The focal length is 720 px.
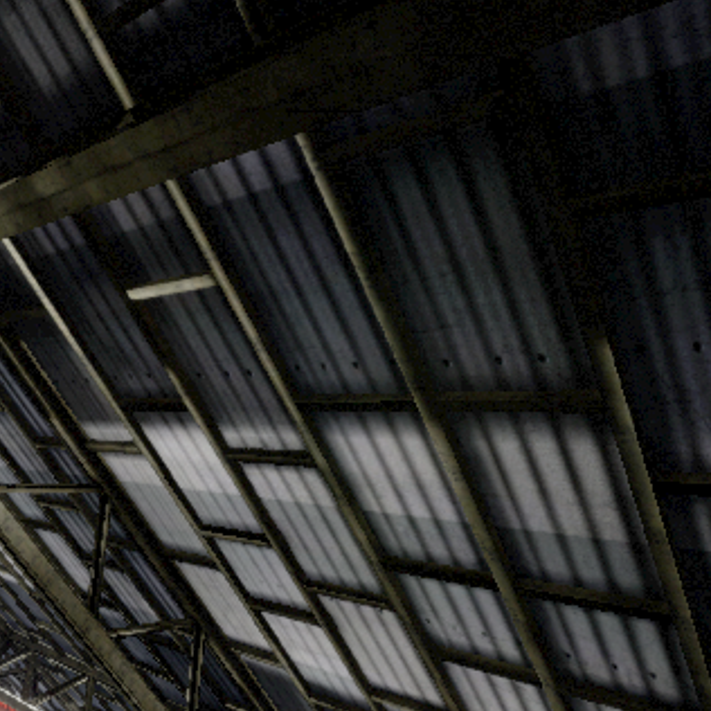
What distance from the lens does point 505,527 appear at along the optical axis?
14.3 feet

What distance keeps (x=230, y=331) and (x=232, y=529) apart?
2.29m

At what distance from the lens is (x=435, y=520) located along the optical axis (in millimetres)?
4641

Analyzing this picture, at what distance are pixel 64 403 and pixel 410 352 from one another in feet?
12.4

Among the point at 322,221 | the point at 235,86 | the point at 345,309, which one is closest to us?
the point at 235,86

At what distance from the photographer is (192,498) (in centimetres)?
608

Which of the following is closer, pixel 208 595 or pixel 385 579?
pixel 385 579

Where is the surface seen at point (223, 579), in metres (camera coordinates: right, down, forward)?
(-1.29, 2.15, 6.77)

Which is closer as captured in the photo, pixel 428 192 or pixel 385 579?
pixel 428 192

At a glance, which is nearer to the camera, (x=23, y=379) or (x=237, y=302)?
(x=237, y=302)

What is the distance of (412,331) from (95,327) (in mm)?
2640

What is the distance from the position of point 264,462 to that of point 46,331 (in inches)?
85.5

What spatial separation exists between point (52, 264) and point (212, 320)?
1.43 metres

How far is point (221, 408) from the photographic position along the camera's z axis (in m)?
5.03

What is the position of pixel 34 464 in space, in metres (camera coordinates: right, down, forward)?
(-3.54, 1.20, 7.44)

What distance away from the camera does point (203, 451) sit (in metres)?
5.51

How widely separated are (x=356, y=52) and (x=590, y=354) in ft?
6.53

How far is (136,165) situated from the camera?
2.26m

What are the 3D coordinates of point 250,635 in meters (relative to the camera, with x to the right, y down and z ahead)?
(-1.10, 2.87, 7.27)

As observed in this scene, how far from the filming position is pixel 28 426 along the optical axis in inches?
271

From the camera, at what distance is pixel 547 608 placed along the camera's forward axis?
15.2 feet

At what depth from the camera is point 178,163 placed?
7.12ft

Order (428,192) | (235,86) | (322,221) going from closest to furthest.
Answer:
(235,86) → (428,192) → (322,221)
